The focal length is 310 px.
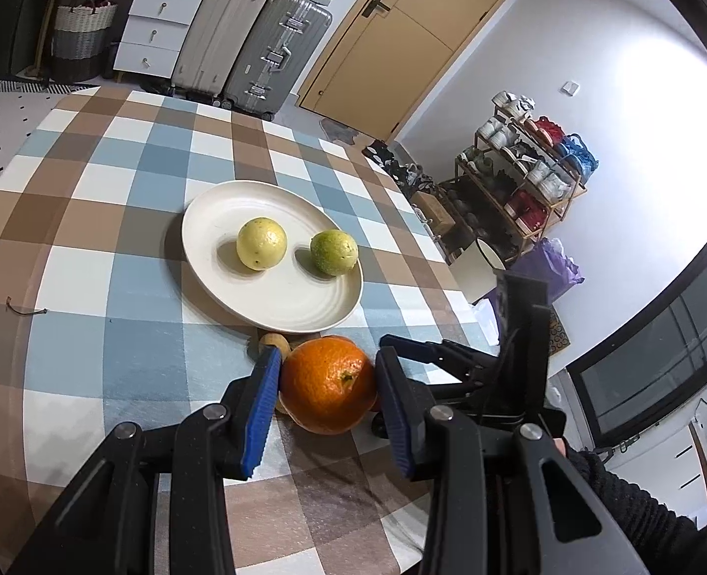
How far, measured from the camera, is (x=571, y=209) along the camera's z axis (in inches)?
55.95

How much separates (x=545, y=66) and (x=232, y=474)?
274.0cm

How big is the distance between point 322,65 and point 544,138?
5.731 feet

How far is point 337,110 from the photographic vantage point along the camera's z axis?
237.7cm

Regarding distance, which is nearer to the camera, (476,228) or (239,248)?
(239,248)

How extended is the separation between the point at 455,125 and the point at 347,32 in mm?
1212

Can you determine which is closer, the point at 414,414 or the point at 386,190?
the point at 414,414

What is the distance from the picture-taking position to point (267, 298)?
0.28 meters

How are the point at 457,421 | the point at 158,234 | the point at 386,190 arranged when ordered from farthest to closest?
the point at 386,190 > the point at 158,234 > the point at 457,421

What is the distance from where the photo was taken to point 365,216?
1.638 ft

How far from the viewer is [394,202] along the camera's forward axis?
612 millimetres

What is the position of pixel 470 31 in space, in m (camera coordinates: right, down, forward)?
(1.133, -2.283, 1.896)

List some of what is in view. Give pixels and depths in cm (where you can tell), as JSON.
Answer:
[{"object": "checked tablecloth", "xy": [87, 241], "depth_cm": 19.3}, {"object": "orange", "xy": [327, 385], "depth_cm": 10.9}, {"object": "dark sleeve", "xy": [635, 506]}]

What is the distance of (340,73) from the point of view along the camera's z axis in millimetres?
2070

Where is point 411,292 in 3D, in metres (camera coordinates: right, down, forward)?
(0.084, 0.008, 0.437)

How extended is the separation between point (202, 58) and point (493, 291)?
6.451ft

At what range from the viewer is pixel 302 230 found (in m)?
0.37

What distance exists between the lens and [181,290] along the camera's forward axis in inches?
9.16
